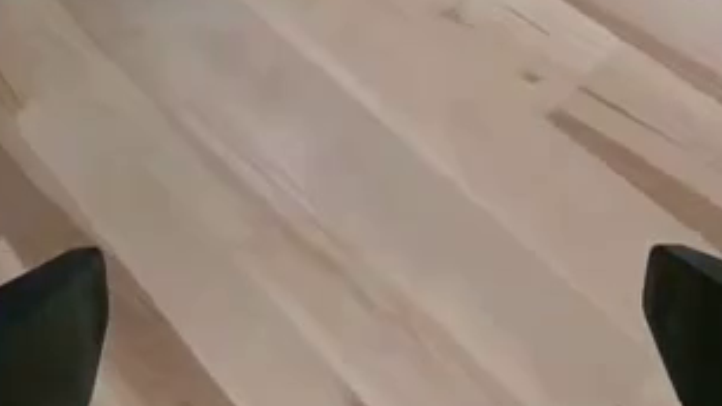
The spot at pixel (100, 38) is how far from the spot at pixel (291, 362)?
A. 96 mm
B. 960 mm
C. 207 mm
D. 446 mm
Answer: C
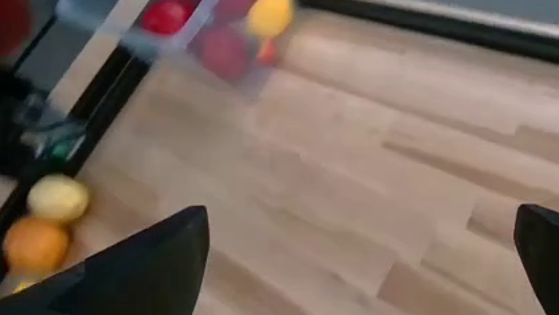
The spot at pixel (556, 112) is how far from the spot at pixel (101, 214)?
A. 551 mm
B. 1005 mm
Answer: A
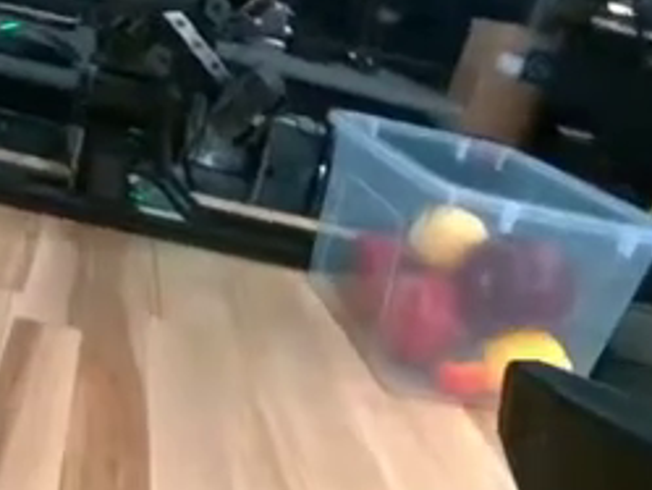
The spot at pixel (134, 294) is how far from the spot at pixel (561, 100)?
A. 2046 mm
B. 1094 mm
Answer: A
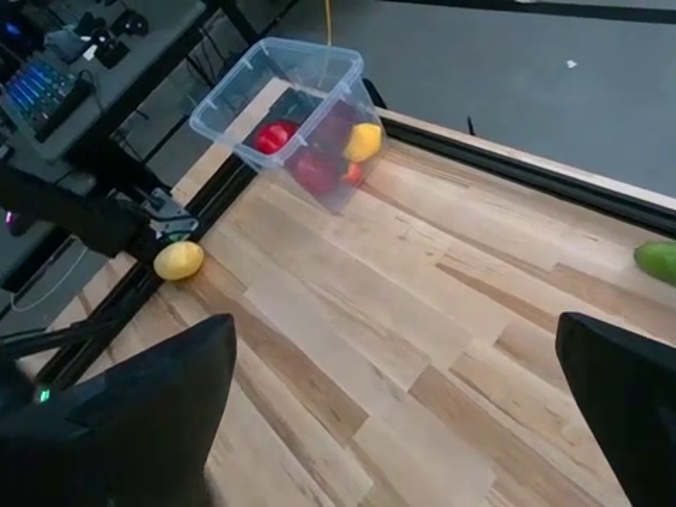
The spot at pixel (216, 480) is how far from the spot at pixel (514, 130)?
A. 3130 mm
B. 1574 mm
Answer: B
